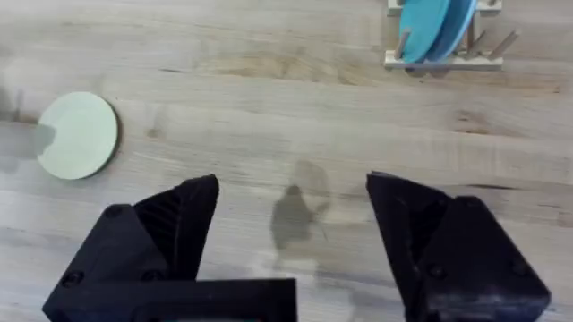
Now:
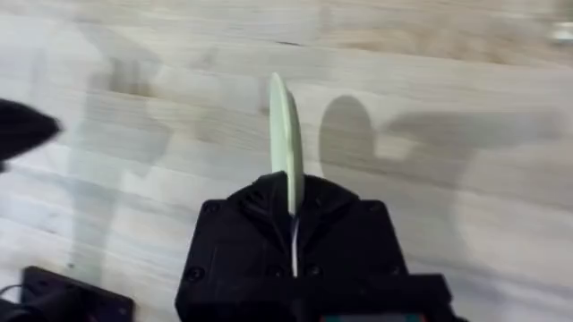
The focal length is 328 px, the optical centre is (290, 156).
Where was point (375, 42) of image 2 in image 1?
[247, 69]
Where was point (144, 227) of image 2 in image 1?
[13, 263]
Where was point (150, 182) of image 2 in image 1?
[25, 212]
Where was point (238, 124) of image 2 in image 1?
[122, 147]
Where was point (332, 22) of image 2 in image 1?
[210, 53]
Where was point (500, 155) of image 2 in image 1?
[357, 162]
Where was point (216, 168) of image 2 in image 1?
[97, 192]
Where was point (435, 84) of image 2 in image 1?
[299, 103]
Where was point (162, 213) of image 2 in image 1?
[35, 245]
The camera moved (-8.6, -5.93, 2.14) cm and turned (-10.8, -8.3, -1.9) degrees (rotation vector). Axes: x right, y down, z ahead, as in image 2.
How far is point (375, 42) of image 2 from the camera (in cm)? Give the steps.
Match in image 1: (247, 69)
Lens distortion: small
With the camera's turn undone = (247, 69) rotated by (10.8, 8.3, 1.9) degrees = (298, -1)
Shift in x = 298 - 375 = -77 px
Pixels from centre = 298 - 290 = 8 px
Depth = (focal length × move right - pixels from centre × move ahead) / shift = (328 × (-8.6) - 8 × 2.14) / (-77) = (-2820.8 - 17.12) / (-77) = -2837.92 / (-77) = 36.9 cm
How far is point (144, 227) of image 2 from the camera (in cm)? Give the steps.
Match in image 1: (13, 263)
Lens distortion: small
With the camera's turn undone = (13, 263) rotated by (10.8, 8.3, 1.9) degrees = (92, 184)
Shift in x = 92 - 144 = -52 px
Pixels from centre = 92 - 290 = -198 px
Depth = (focal length × move right - pixels from centre × move ahead) / shift = (328 × (-8.6) - (-198) × 2.14) / (-52) = (-2820.8 - (-423.72)) / (-52) = -2397.08 / (-52) = 46.1 cm
